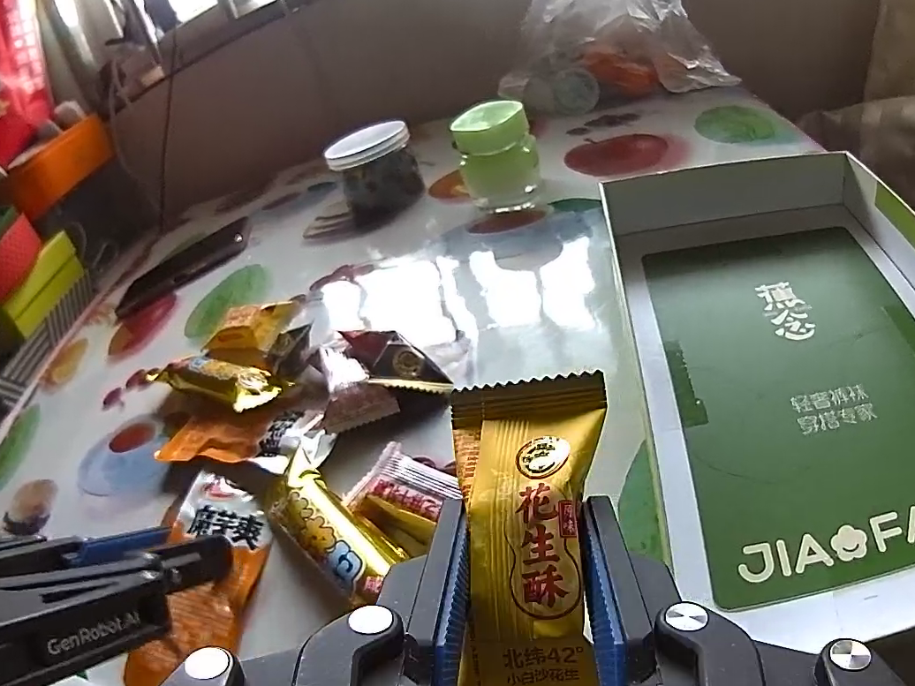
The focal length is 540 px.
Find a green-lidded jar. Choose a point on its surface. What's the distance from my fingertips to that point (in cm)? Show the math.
Where the fingertips would meet: at (525, 522), depth ≈ 12.9 cm
Green-lidded jar: at (495, 145), depth ≈ 33.5 cm
Forward = object depth − fingertip depth = 33.5 − 12.9 = 20.6 cm
Right of the fingertips ≈ -1.8 cm
Down from the fingertips ≈ -18.6 cm
Distance = √(forward² + right² + down²) = √(20.6² + (-1.8)² + (-18.6)²) = 27.8 cm
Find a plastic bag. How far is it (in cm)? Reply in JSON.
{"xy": [608, 33], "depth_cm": 41.7}
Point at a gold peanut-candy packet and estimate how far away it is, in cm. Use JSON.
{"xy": [524, 440], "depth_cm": 11.9}
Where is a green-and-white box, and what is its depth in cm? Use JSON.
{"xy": [873, 459], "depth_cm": 15.9}
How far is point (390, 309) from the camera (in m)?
0.304
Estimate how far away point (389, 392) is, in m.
0.231
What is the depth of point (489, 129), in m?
0.326
